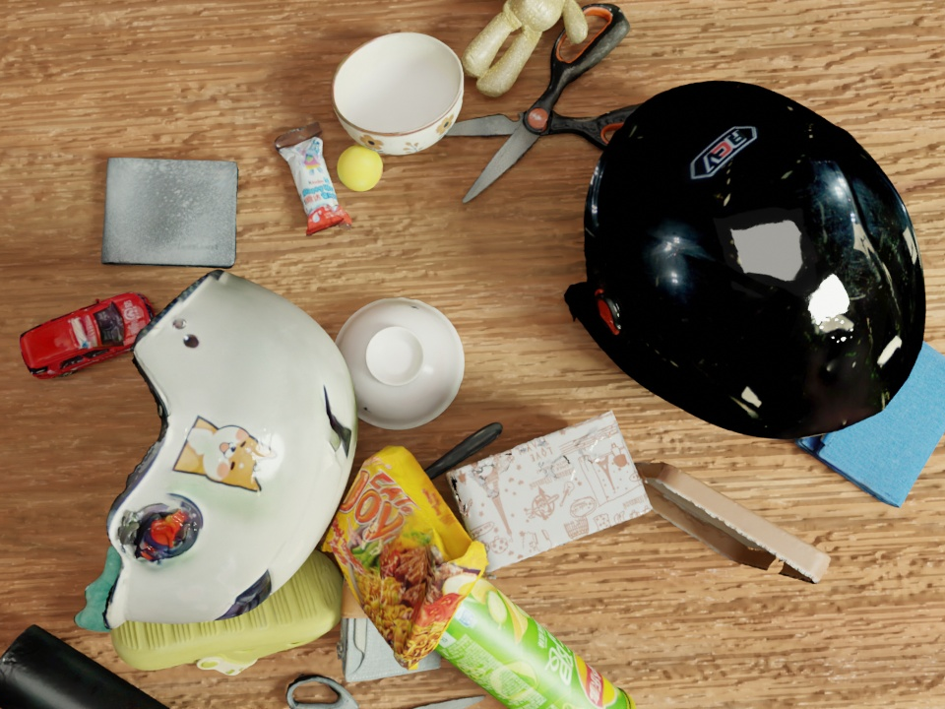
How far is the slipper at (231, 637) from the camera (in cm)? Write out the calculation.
Opposite edges: (121, 659), (342, 576)
Real size parallel to the image plane: about 19.6 cm
Size in pixels = sqrt((342 - 121)^2 + (659 - 576)^2) = 236 px
Focal length: about 900 px
Depth = focal length * real size / size in pixels = 900 * 19.6 / 236 = 74.7 cm
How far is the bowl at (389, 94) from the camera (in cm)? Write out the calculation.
Opposite edges: (332, 94), (464, 94)
Real size parallel to the image plane: about 11.5 cm
Size in pixels = 464 - 332 = 132 px
Depth = focal length * real size / size in pixels = 900 * 11.5 / 132 = 78.4 cm
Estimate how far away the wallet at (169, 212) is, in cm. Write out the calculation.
Opposite edges: (104, 212), (237, 212)
Real size parallel to the image plane: about 11.9 cm
Size in pixels = 237 - 104 = 133 px
Depth = focal length * real size / size in pixels = 900 * 11.9 / 133 = 80.5 cm
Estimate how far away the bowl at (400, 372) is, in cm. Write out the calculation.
Opposite edges: (400, 297), (400, 430)
Real size parallel to the image plane: about 11.3 cm
Size in pixels = 430 - 297 = 133 px
Depth = focal length * real size / size in pixels = 900 * 11.3 / 133 = 76.5 cm
